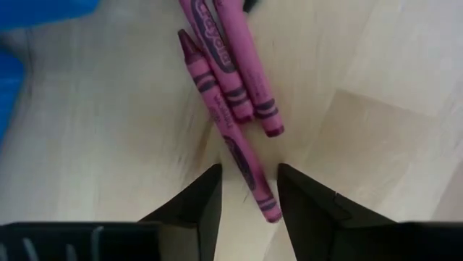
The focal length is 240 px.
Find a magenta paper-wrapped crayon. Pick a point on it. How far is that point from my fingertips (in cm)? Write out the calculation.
Where the fingertips would meet: pixel (251, 172), depth ≈ 10.9 cm
Magenta paper-wrapped crayon: pixel (200, 71), depth ≈ 8.9 cm
Forward = object depth - fingertip depth = 8.9 - 10.9 = -2.0 cm
Right of the fingertips ≈ -2.2 cm
Down from the fingertips ≈ -4.2 cm
Distance = √(forward² + right² + down²) = √((-2.0)² + (-2.2)² + (-4.2)²) = 5.1 cm
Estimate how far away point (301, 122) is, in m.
0.102
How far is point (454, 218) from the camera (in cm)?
11.8
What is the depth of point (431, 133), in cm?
10.3
